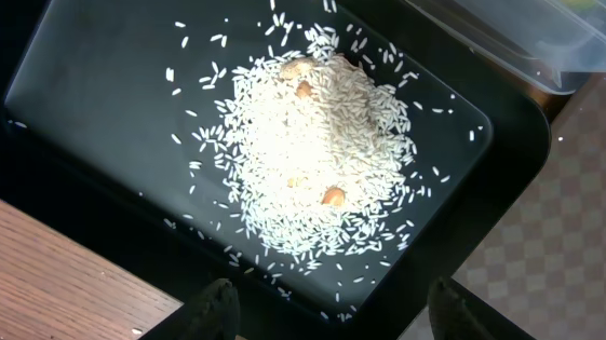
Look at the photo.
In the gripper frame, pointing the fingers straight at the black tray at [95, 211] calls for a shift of 134 mm to the left and 36 mm down.
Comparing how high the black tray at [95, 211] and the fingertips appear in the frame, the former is higher.
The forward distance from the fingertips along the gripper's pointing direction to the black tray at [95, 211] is 99 mm.
